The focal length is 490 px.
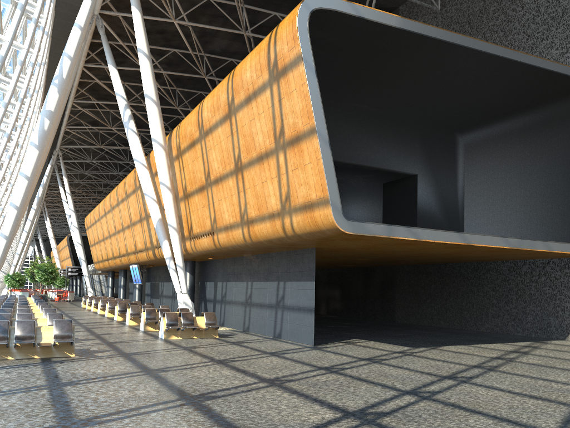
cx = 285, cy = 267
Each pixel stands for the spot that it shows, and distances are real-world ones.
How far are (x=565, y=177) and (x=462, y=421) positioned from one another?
14352 millimetres

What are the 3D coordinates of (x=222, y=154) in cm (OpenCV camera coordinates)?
(-198, -360, 1562)

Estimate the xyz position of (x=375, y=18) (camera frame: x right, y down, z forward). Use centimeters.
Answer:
(220, -604, 1191)

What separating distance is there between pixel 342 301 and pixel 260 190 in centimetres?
1914

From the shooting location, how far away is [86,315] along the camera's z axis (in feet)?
90.0

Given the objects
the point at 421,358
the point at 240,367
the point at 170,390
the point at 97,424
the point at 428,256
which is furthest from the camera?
the point at 428,256

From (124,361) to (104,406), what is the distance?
171 inches

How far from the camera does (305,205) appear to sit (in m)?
12.0

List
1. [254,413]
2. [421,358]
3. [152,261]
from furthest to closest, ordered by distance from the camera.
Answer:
1. [152,261]
2. [421,358]
3. [254,413]

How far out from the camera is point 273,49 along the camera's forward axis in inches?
466

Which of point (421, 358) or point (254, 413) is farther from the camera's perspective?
point (421, 358)

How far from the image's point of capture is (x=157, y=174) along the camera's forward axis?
22.4 m

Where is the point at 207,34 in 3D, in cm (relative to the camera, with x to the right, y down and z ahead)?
(-491, -1468, 3101)

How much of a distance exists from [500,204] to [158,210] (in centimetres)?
1470

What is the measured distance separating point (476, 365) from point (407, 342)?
16.4 ft

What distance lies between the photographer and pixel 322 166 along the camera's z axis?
11.1m

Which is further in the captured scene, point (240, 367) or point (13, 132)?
point (13, 132)

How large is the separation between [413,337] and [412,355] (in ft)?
17.0

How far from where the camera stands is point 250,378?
9.50 meters

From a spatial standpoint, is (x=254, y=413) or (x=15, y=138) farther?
(x=15, y=138)

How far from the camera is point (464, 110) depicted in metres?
18.6

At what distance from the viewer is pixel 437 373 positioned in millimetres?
10501

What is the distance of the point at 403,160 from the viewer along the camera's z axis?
1995 cm
